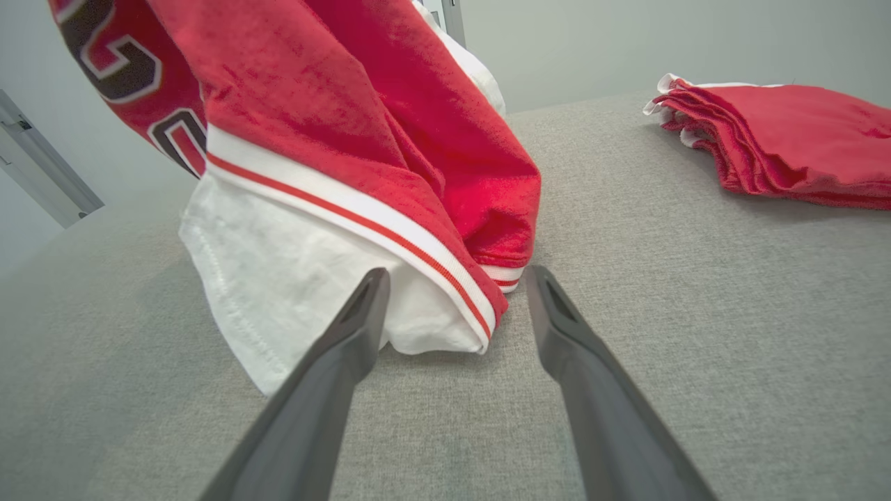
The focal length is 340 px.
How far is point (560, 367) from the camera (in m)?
0.081
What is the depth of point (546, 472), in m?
0.143
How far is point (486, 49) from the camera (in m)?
0.657
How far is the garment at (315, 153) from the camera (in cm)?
15.5
